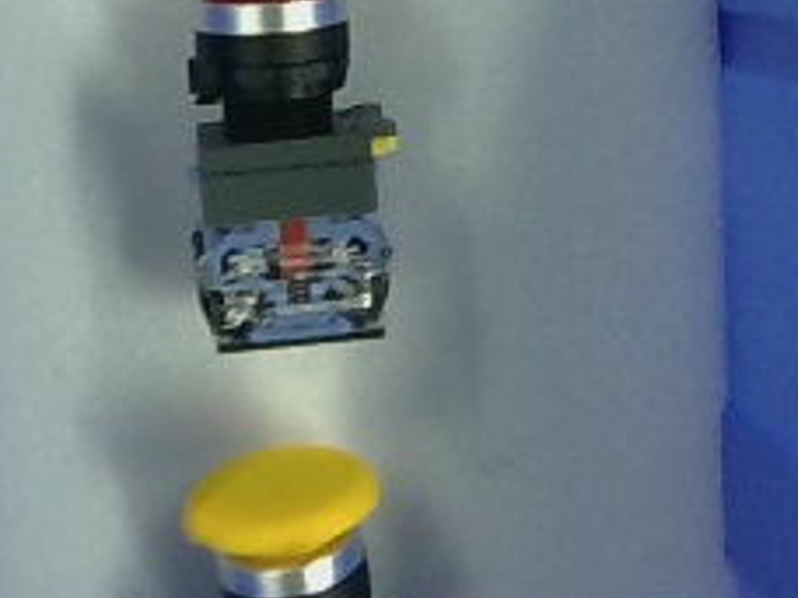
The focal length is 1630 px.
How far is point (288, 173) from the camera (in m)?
0.30
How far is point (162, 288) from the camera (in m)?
0.33
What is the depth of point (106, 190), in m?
0.33
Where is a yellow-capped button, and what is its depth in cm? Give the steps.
Position in the image: (271, 508)
Opposite edges: (183, 523), (376, 491)
Span in the image = √((376 - 183)² + (523 - 491)²) = 196 px
Real span ≈ 3.8 cm
Distance = focal length × real span / span in the image = 1630 × 3.8 / 196 = 31.6 cm
